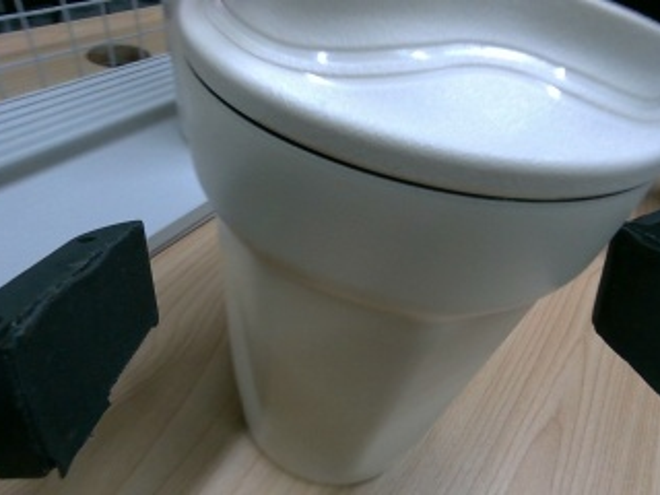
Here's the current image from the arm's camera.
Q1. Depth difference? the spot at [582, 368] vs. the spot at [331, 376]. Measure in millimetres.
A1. 108 mm

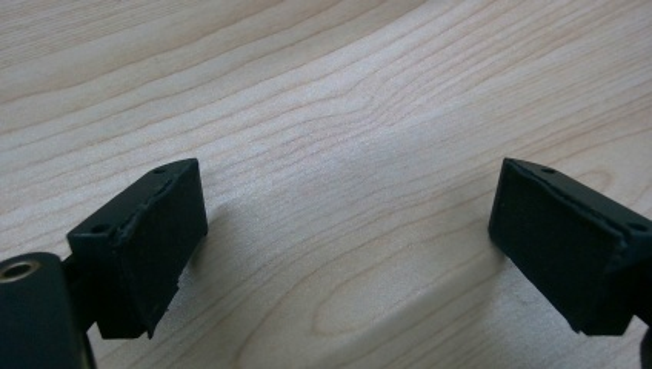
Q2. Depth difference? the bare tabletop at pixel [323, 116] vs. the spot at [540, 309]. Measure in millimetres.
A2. 24 mm

